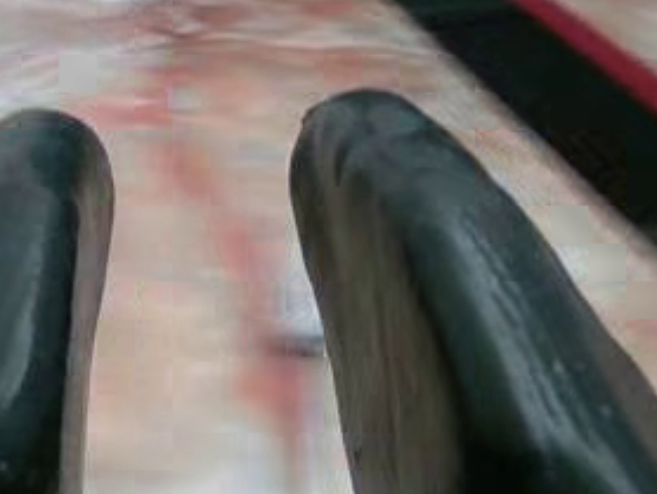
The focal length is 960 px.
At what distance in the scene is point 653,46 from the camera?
535 mm

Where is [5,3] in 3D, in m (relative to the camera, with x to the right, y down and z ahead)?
(-0.267, -0.201, 0.751)

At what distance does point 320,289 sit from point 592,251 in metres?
0.287

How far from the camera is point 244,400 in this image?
0.291m

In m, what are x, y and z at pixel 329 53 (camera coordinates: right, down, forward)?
(-0.001, -0.119, 0.590)

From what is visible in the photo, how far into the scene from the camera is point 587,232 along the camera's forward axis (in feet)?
1.263

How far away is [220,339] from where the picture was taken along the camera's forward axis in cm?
31.9

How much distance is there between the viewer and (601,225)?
0.391m

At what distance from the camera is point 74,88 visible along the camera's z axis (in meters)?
0.549

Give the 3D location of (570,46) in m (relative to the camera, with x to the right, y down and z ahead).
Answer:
(0.142, -0.120, 0.598)

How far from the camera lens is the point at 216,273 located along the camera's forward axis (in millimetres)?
356

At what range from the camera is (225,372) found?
30.4cm

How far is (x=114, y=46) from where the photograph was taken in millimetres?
623
